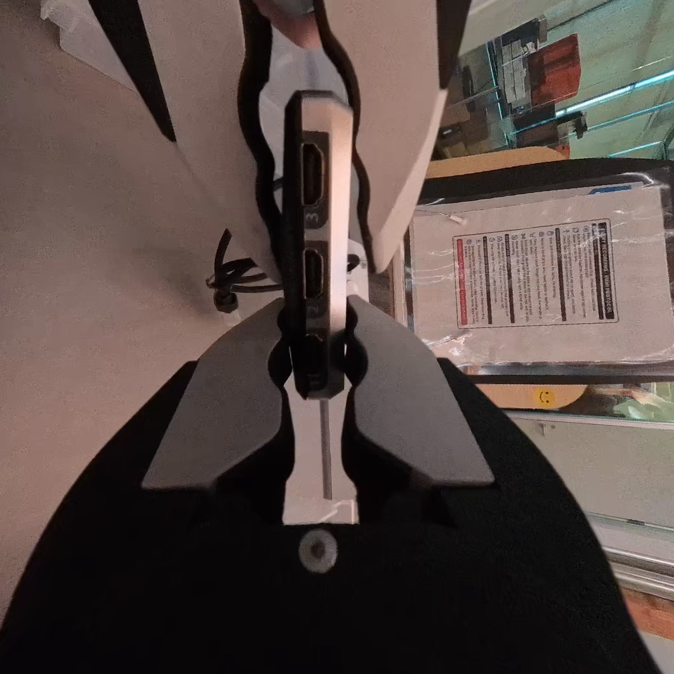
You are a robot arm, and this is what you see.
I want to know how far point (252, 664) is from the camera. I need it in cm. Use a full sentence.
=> The distance from the camera to point (252, 664) is 4.1 centimetres.
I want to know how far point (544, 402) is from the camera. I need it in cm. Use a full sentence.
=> The distance from the camera to point (544, 402) is 43.2 centimetres.
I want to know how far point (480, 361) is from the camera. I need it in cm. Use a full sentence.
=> The distance from the camera to point (480, 361) is 44.3 centimetres.
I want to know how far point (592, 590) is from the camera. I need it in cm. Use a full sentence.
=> The distance from the camera to point (592, 590) is 5.3 centimetres.
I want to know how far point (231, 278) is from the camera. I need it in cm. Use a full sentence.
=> The distance from the camera to point (231, 278) is 23.4 centimetres.
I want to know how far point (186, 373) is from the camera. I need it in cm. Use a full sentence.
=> The distance from the camera to point (186, 373) is 8.9 centimetres.
